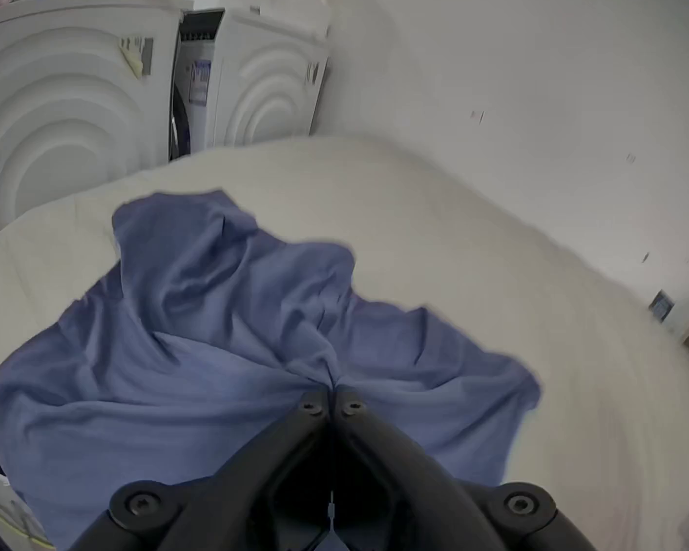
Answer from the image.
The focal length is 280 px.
What's the difference between how far the point at (294, 230) is and how far the point at (226, 283) is from the camera, in inches?
=> 4.6 inches farther.
What's the difference between how far the point at (442, 52) is and how far the point at (423, 397) is from the camera, in inches?
=> 22.2 inches farther.
From this vantage point, how far off is the point at (245, 79), in inches?
=> The camera is 22.5 inches from the point at (245, 79).
Please report the distance between the lens and the point at (382, 365). [inches]
=> The depth is 9.0 inches.
What depth does the camera see the point at (382, 173) at, in inches?
=> 25.8 inches or so.
